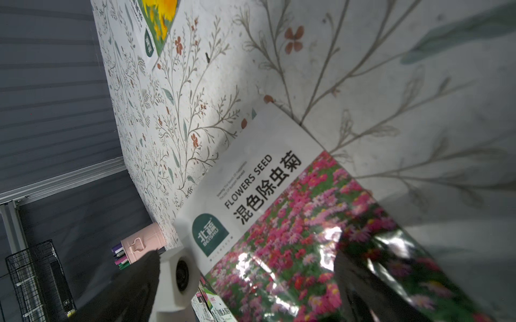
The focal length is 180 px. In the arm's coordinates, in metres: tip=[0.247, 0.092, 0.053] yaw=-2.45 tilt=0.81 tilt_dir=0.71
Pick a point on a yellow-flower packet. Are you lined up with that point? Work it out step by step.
Yellow-flower packet: at (156, 22)
Spot straight below the gripper: (285, 228)
Error right in the picture ≈ -0.189 m
Error up in the picture ≈ 0.119 m
Picture right, in the arm's axes = (cos(yaw), sin(yaw)) = (cos(-2.45), sin(-2.45)) = (-0.770, -0.638)
Picture up, in the arm's axes = (-sin(yaw), cos(yaw)) = (0.638, -0.770)
Move = error right × picture right + error up × picture up = -0.189 × (-0.770, -0.638) + 0.119 × (0.638, -0.770) = (0.221, 0.029) m
Goal = tip + move = (0.247, 0.092) + (0.221, 0.029) = (0.468, 0.121) m
Length of the move = √(0.221² + 0.029²) = 0.223 m
Lined up (within 0.02 m)? 0.223 ≥ 0.02, so no
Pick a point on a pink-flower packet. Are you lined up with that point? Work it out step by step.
Pink-flower packet: at (293, 223)
Spot straight below the gripper: (285, 228)
Error right in the picture ≈ 0.003 m
Error up in the picture ≈ 0.003 m
Picture right, in the arm's axes = (cos(yaw), sin(yaw)) = (cos(-2.45), sin(-2.45)) = (-0.770, -0.638)
Picture up, in the arm's axes = (-sin(yaw), cos(yaw)) = (0.638, -0.770)
Move = error right × picture right + error up × picture up = 0.003 × (-0.770, -0.638) + 0.003 × (0.638, -0.770) = (0.000, -0.004) m
Goal = tip + move = (0.247, 0.092) + (0.000, -0.004) = (0.247, 0.088) m
Length of the move = √(0.000² + (-0.004)²) = 0.004 m
Lined up (within 0.02 m)? 0.004 < 0.02, so yes
